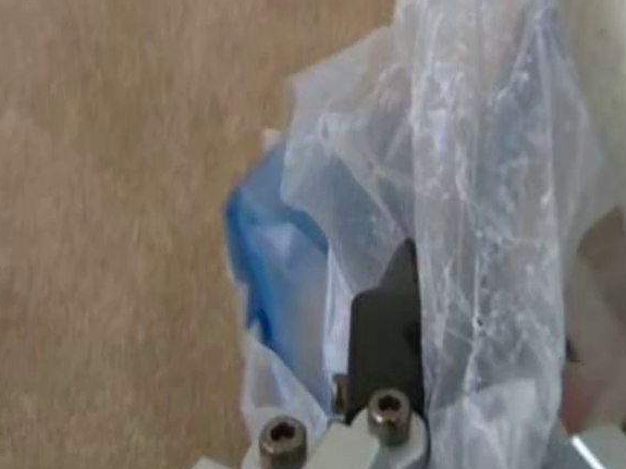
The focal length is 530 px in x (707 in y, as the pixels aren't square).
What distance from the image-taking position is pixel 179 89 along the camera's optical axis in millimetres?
619

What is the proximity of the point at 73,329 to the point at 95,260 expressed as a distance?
0.177ft

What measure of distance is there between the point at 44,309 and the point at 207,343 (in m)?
0.141

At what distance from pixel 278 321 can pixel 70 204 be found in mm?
447

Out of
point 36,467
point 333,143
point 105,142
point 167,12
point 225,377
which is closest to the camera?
point 333,143

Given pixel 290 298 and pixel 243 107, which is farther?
pixel 243 107

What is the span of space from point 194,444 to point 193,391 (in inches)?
1.45

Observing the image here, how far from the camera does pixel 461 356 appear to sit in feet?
0.314

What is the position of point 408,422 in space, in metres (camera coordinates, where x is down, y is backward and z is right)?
(0.025, -0.091, 0.017)

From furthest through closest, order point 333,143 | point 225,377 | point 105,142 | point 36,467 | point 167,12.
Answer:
point 167,12, point 105,142, point 225,377, point 36,467, point 333,143

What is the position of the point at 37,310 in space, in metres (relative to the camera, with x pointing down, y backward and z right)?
(0.051, -0.494, -0.240)

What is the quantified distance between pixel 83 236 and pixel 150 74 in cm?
16.5

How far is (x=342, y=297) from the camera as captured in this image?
14.2cm

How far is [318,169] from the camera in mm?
147

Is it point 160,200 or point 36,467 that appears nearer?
point 36,467

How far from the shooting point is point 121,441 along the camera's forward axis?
463 millimetres

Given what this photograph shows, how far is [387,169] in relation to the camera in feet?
0.449

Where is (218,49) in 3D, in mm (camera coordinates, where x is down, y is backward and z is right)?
(-162, -654, -108)

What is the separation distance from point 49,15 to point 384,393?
63.7 centimetres

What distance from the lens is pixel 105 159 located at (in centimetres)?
56.7

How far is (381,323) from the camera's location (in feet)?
0.361

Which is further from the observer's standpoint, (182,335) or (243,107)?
(243,107)

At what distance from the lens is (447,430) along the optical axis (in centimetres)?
9.0
